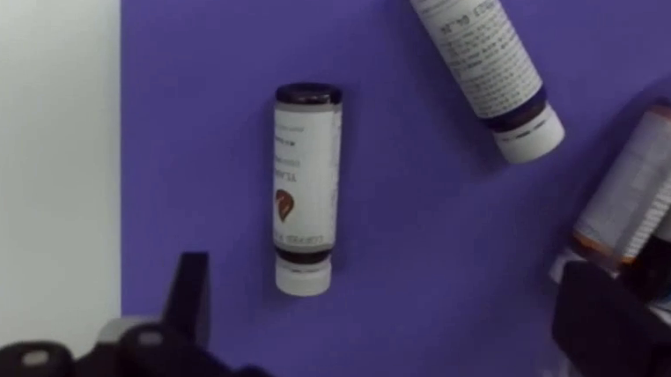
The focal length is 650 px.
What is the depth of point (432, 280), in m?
0.27
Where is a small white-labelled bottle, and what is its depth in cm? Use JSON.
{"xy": [306, 181], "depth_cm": 23.5}
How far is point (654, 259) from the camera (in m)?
0.25
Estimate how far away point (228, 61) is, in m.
0.23
